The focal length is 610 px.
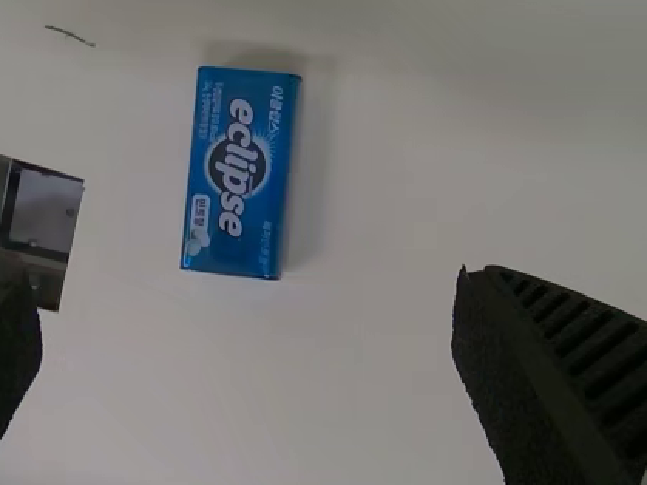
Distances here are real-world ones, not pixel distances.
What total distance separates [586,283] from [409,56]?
0.368 ft

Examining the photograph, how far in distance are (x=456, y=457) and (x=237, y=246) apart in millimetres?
126

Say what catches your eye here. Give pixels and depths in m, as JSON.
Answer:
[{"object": "box", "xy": [241, 173], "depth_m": 0.223}]

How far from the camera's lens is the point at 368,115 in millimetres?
241

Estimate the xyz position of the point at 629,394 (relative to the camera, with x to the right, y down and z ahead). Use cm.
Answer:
(3.9, 1.9, 7.9)

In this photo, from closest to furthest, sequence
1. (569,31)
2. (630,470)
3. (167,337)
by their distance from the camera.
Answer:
(630,470), (569,31), (167,337)

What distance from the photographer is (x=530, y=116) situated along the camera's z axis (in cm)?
23.8

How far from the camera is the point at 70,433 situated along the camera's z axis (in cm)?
26.2

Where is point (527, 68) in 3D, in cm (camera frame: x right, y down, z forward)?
(7.8, -6.6, 23.6)

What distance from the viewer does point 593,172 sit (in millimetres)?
238

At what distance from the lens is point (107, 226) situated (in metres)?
0.252

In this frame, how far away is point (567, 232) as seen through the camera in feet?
0.790

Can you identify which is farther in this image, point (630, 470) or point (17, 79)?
point (17, 79)

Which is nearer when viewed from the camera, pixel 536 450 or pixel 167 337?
pixel 536 450

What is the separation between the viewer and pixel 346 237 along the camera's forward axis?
246mm

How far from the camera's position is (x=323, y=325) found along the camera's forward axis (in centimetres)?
25.0

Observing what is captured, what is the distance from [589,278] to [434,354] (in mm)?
67

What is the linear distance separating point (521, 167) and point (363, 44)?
78mm
